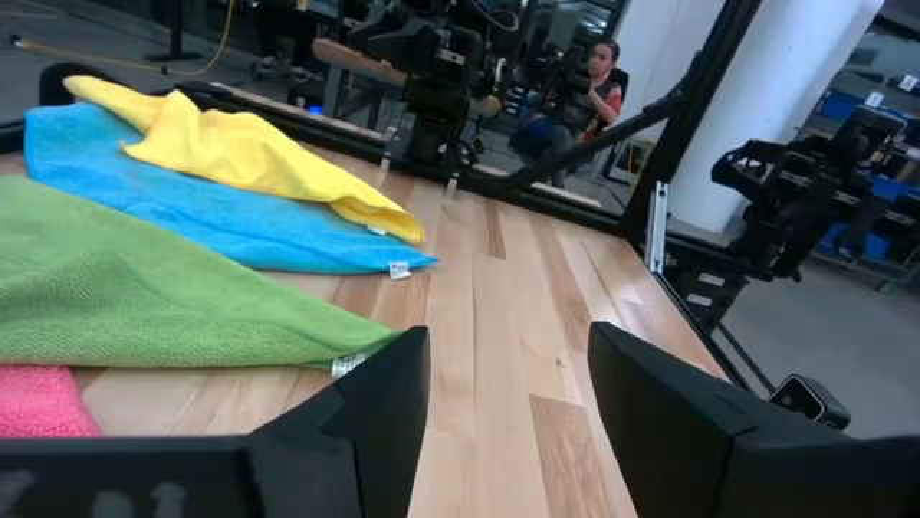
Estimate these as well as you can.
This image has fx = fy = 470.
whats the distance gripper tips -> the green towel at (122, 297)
28.3 cm.
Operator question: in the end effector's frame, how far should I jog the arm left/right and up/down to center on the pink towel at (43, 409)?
Left 21.1 cm / down 8.5 cm.
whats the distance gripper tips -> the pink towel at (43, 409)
24.3 cm.
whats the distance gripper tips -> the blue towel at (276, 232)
37.9 cm.
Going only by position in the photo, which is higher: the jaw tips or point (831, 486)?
The jaw tips.
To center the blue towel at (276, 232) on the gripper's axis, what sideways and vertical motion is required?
Left 18.8 cm / down 6.6 cm.
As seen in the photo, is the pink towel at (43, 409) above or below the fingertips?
Below.
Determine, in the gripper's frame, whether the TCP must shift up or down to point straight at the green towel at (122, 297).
Down.
